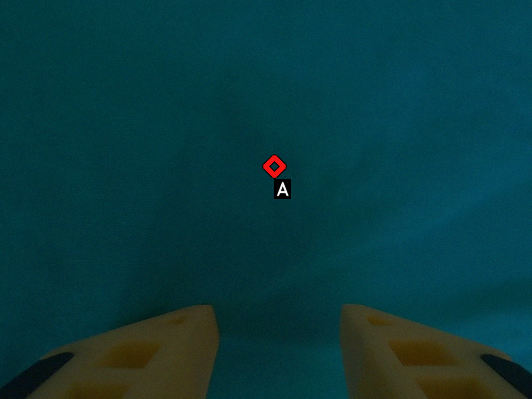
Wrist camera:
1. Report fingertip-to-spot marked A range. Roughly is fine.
Roughly 0.05 m
